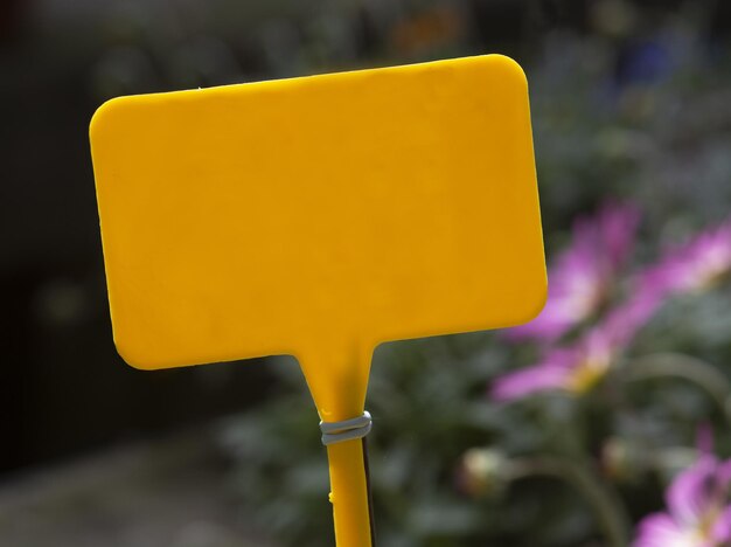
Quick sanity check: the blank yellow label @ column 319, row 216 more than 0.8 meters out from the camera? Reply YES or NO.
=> NO
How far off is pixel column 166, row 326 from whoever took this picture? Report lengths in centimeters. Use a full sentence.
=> The depth of pixel column 166, row 326 is 38.8 centimeters.
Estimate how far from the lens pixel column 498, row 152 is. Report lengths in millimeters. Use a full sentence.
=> From the viewpoint of this photo, pixel column 498, row 152 is 387 millimeters away.
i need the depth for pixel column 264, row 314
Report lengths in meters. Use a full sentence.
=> The camera is separated from pixel column 264, row 314 by 0.387 meters.
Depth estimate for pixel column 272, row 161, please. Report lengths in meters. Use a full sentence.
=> Seen from the camera, pixel column 272, row 161 lies at a depth of 0.381 meters.
